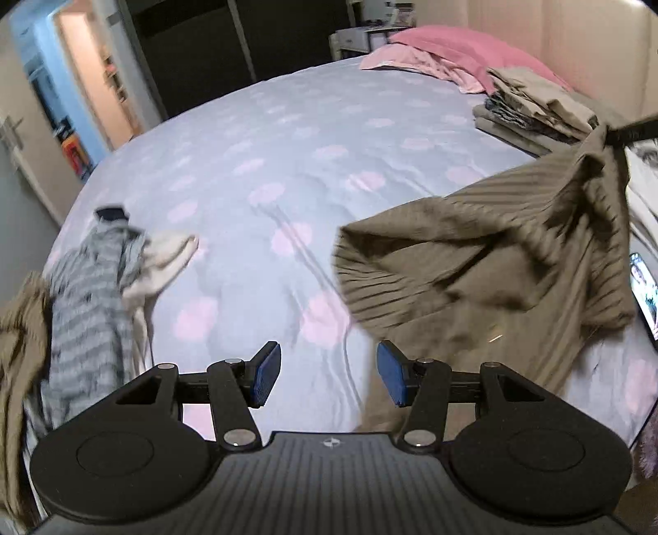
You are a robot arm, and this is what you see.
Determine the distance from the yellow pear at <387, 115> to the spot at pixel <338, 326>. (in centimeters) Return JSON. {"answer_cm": null}
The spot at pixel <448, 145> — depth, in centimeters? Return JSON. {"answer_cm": 55.5}
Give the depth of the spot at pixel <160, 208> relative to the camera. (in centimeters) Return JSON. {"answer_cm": 58.6}
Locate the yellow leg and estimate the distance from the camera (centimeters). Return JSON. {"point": null, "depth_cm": null}
